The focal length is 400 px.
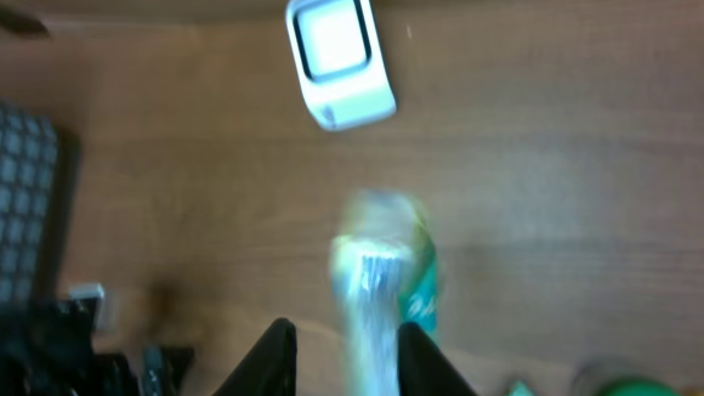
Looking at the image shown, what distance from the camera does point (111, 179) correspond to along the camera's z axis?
56.4cm

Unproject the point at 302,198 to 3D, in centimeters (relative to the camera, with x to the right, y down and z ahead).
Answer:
(-5.7, 0.1, 46.1)

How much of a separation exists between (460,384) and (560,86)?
401mm

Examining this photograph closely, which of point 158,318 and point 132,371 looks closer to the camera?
point 132,371

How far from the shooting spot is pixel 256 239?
472mm

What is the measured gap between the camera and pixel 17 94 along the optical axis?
666mm

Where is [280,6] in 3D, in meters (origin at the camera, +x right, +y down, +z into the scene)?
(-0.090, -0.242, 0.496)

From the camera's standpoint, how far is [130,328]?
51.1cm

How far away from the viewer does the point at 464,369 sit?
0.38 metres

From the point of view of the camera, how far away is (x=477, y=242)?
39.0 centimetres

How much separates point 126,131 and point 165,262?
0.21m

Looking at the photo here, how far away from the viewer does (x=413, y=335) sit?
83mm

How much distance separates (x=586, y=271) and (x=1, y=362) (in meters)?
0.46

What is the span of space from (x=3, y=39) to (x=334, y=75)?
0.70 m

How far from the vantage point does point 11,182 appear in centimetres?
48.2

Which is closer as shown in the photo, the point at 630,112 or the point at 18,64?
the point at 630,112

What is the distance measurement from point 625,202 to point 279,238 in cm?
35.4

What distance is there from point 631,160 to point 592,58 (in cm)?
10.8

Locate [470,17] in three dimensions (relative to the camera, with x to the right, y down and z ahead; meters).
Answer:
(0.130, -0.199, 0.429)

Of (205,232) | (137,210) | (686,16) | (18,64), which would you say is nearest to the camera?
(686,16)

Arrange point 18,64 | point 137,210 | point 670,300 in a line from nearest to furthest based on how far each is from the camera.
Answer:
point 670,300, point 137,210, point 18,64

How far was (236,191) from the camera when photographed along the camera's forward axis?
1.613ft
